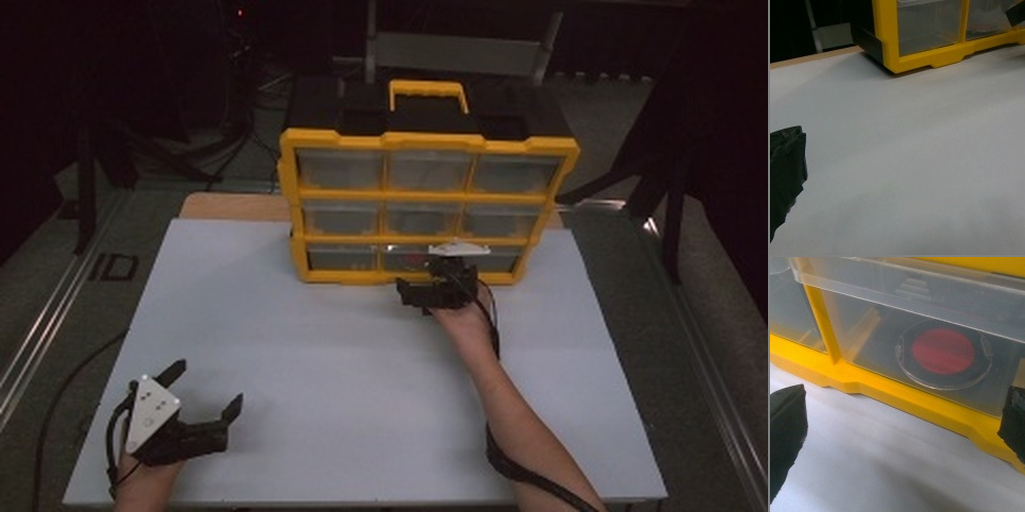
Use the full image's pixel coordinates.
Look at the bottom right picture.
Question: For a two-finger grasp, how wide is the round red-centred disc seen at x=942, y=352 in cm? A rough figure will do. Format: JSON
Answer: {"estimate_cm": 3}

Question: the depth at the round red-centred disc seen at x=942, y=352 in cm? A rough figure will do. Format: JSON
Answer: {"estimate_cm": 11}

